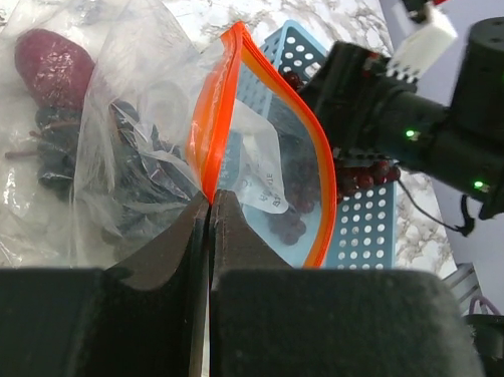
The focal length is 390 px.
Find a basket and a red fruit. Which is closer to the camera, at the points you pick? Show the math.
Basket: pixel (363, 240), depth ≈ 43.9 cm
Red fruit: pixel (53, 65), depth ≈ 26.0 cm
Depths: 26.0 < 43.9
Closer to the camera: red fruit
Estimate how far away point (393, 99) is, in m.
0.316
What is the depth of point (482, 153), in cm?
26.8
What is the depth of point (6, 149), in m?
0.265
